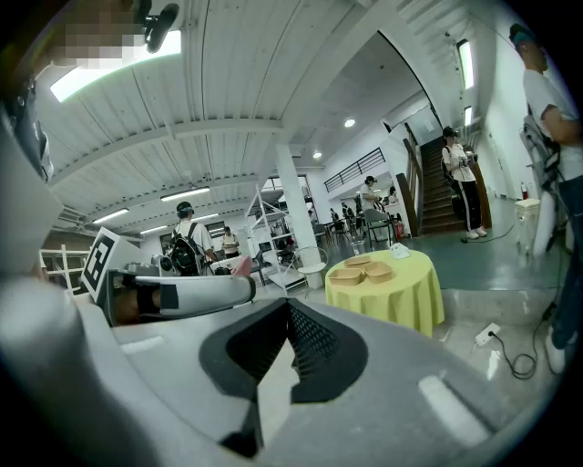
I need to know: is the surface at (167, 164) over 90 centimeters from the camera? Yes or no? yes
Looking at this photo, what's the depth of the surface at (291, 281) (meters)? Maybe 2.430 meters.
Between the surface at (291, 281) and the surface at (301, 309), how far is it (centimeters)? Straight line: 250.0 centimeters.
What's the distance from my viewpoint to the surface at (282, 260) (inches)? It's about 91.6 inches away.
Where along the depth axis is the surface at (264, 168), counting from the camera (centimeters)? It's roughly 326.9 centimeters from the lens.
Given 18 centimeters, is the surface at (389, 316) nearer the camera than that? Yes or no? no
